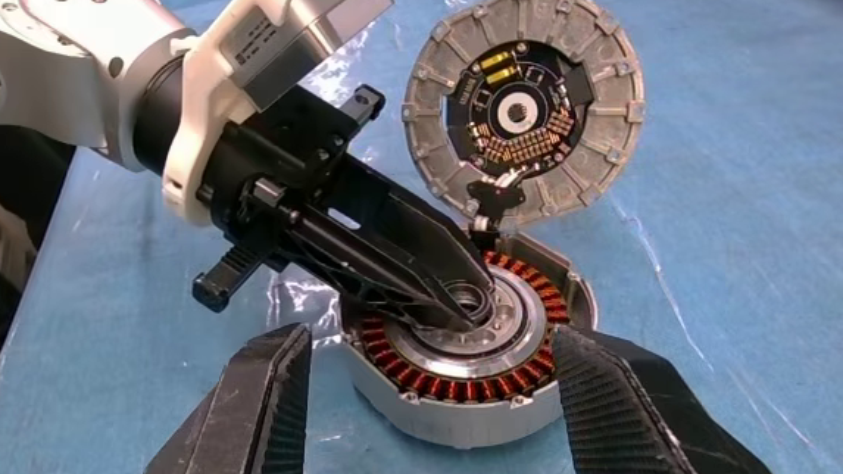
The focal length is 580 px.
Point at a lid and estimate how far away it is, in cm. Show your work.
Pixel: (524, 96)
Edges: (415, 159), (636, 55)
Size in pixels = √((636 − 415)² + (159 − 55)²) = 244 px
True size ≈ 8.9 cm
Depth = focal length × true size ÷ size in pixels = 580 × 8.9 ÷ 244 = 21.2 cm
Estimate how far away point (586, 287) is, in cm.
21.5
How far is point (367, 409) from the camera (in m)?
0.225
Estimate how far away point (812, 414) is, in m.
0.204
